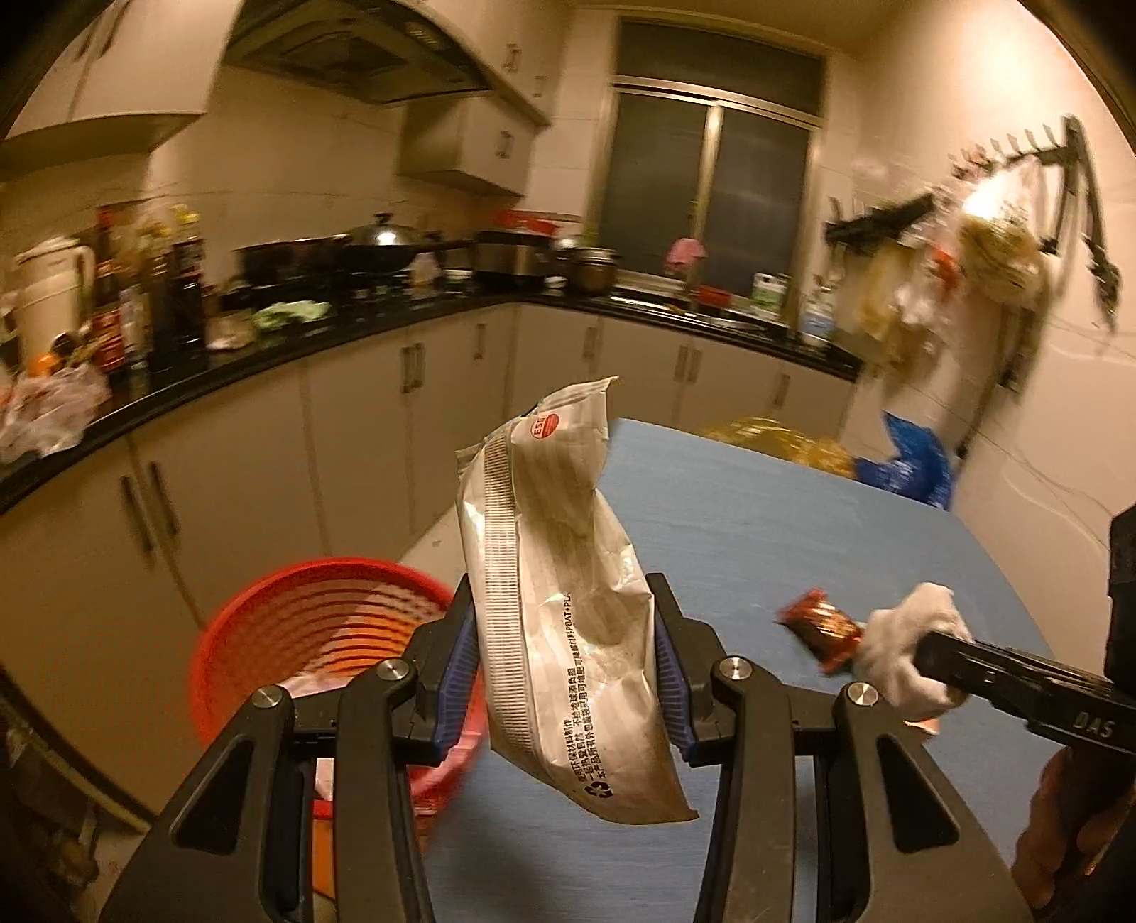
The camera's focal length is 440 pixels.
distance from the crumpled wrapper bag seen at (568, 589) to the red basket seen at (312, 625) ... 11.9 in
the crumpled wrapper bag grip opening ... 1.7 in
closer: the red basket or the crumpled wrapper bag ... the crumpled wrapper bag
